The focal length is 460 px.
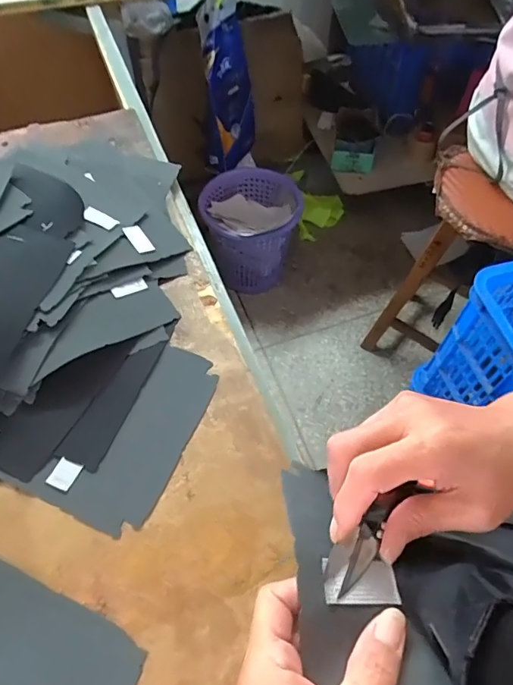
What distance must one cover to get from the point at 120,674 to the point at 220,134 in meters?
1.377

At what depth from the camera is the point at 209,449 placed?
1.282 ft

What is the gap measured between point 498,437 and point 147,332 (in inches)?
12.52

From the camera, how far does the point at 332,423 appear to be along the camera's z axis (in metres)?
1.283

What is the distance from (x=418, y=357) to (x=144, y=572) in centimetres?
114.6

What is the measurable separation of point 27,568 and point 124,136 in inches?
21.74

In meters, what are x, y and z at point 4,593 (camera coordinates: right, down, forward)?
(-0.180, 0.180, 0.328)

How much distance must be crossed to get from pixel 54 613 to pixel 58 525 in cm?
6.0

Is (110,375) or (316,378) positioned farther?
(316,378)

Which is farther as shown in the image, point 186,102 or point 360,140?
point 186,102

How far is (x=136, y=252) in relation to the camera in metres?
0.488

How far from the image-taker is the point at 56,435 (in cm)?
39.0

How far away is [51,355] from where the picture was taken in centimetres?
39.9

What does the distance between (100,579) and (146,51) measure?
5.464 feet

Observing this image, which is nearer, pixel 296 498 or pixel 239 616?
pixel 296 498

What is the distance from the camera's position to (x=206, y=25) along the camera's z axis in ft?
4.186

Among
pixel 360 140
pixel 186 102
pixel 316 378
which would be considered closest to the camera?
pixel 316 378

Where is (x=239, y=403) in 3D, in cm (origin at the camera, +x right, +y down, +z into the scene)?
(-1.6, 5.5, 41.5)

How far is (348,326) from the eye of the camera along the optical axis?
1468 mm

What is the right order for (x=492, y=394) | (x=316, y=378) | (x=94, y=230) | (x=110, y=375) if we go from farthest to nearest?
(x=316, y=378)
(x=492, y=394)
(x=94, y=230)
(x=110, y=375)

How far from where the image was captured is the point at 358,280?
1.549 m

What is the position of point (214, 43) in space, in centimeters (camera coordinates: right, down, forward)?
(-11.8, -82.7, 128.0)

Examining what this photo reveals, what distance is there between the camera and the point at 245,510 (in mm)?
365
